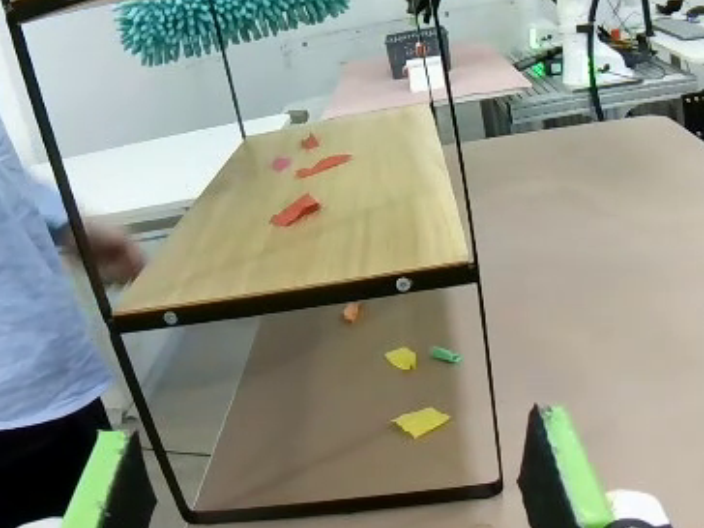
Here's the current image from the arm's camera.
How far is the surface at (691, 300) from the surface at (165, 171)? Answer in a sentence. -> In the real scene, the surface at (691, 300) and the surface at (165, 171) are separated by 3.6 feet, point to point.
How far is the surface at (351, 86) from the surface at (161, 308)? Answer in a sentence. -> In the real scene, the surface at (351, 86) and the surface at (161, 308) are separated by 6.8 feet, point to point.
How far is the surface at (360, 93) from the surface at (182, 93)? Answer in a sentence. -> In the real scene, the surface at (360, 93) and the surface at (182, 93) are separated by 4.6 feet, point to point.
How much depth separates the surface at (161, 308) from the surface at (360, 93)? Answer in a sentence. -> The surface at (360, 93) sits deeper in the scene than the surface at (161, 308), by 5.9 feet.
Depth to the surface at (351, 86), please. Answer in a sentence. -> The distance between the lens and the surface at (351, 86) is 7.6 feet.
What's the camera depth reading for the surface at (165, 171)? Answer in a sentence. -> The distance between the camera and the surface at (165, 171) comes out to 4.6 feet.
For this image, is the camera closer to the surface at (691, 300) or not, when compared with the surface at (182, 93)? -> yes
